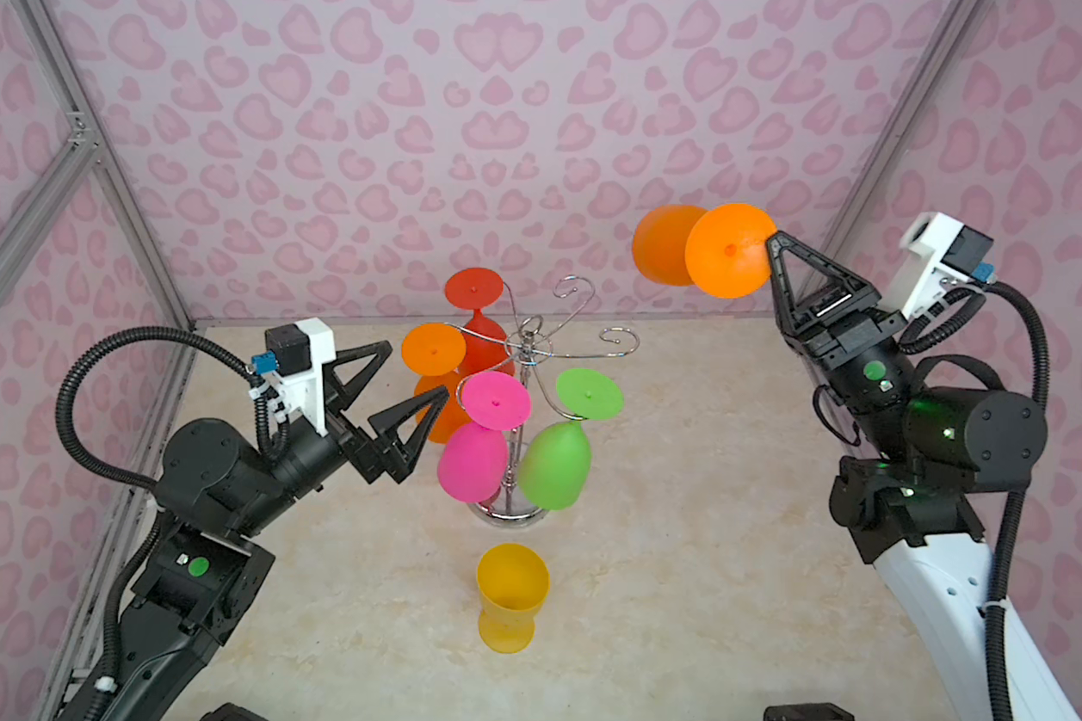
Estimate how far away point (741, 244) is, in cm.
51.7
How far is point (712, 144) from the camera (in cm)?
100.0
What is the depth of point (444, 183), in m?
1.05
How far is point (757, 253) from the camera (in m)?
0.52
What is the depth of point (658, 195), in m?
1.06
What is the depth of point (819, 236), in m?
1.13
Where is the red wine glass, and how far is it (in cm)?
(476, 289), 81.5 cm
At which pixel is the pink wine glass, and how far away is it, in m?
(496, 403), 0.689 m
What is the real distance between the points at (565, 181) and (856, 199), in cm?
47.6
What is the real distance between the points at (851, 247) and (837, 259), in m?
0.03
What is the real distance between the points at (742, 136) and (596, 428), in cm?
50.5
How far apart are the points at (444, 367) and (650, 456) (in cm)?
46.7
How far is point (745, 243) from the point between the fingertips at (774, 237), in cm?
2.3
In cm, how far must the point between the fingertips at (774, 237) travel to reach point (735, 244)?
3.0
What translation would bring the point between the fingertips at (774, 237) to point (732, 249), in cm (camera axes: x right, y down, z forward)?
-3.1, 0.8, 0.7
